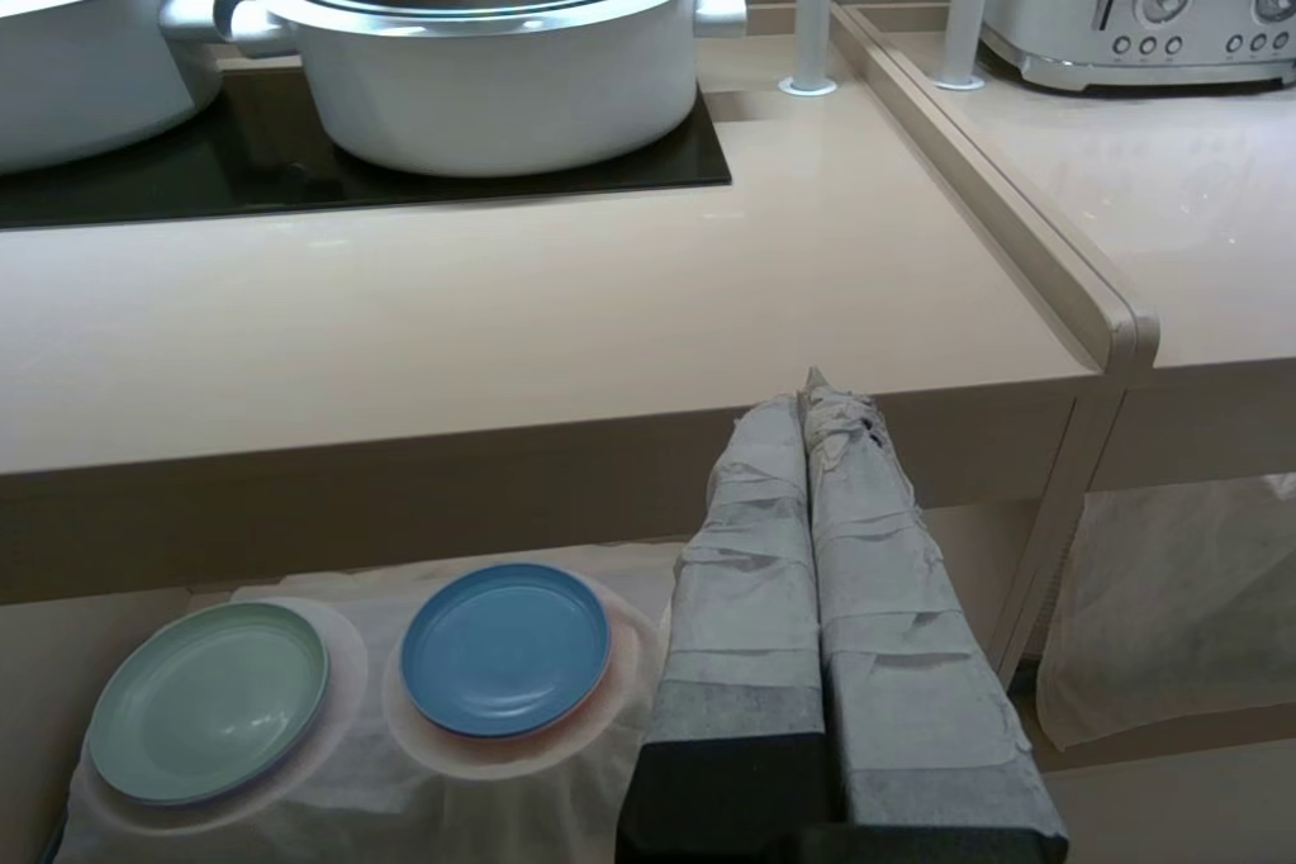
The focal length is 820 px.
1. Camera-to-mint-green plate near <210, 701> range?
The mint-green plate near <210, 701> sits about 73.9 cm away.
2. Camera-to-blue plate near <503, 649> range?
The blue plate near <503, 649> sits about 77.6 cm away.
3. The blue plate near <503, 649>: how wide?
About 18.8 cm across.
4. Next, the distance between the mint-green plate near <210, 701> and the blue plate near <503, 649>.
Close to 26.4 cm.
